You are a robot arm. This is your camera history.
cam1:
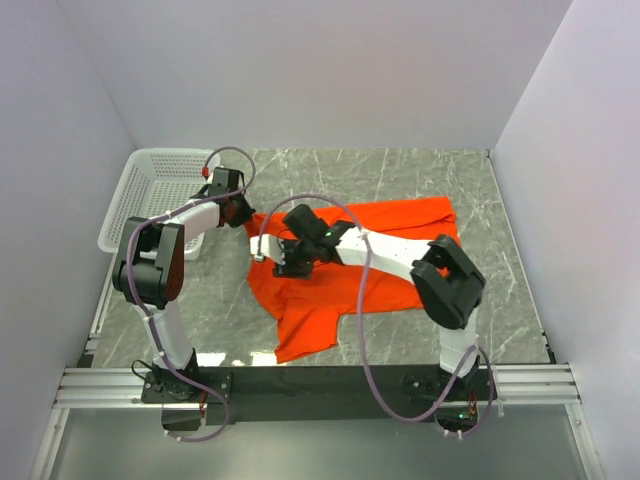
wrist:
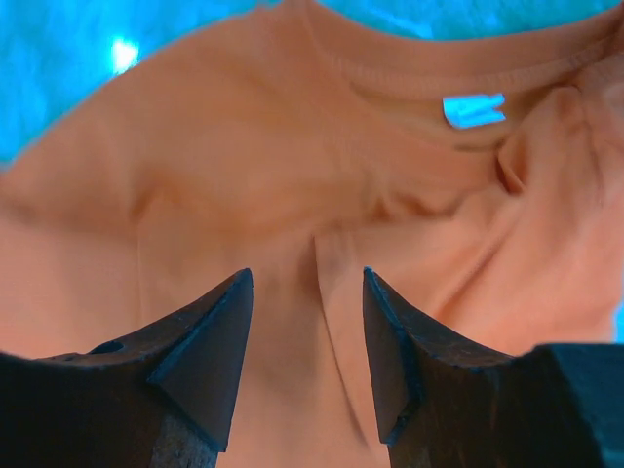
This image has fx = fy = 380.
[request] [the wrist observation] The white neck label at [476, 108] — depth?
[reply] Estimated at 20 centimeters.
